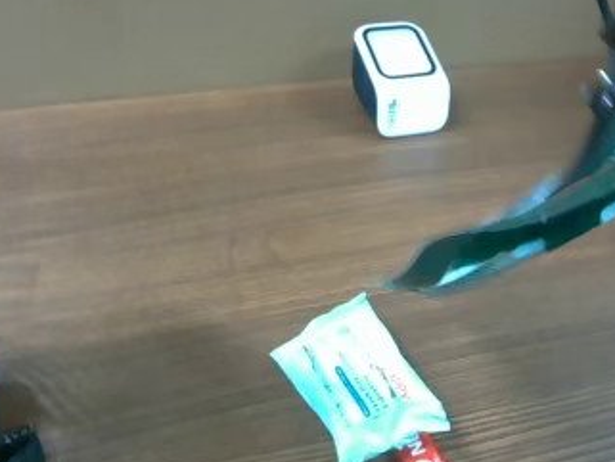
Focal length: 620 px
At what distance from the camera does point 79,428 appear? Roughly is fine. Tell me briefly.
In this image, the depth of point 79,428 is roughly 17 inches.
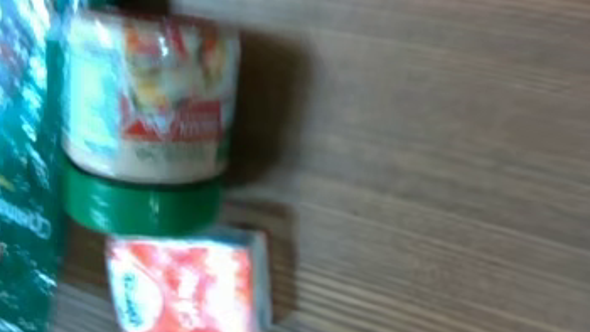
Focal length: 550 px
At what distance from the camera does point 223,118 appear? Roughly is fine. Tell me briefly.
In this image, the depth of point 223,118 is roughly 9 inches.
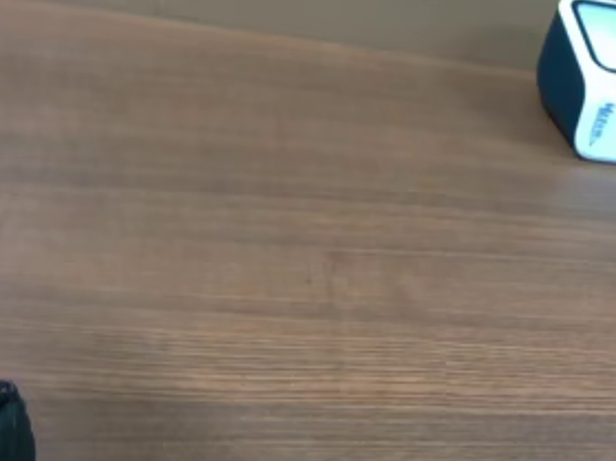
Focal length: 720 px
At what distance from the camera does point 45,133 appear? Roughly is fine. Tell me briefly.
In this image, the depth of point 45,133 is roughly 17 inches.
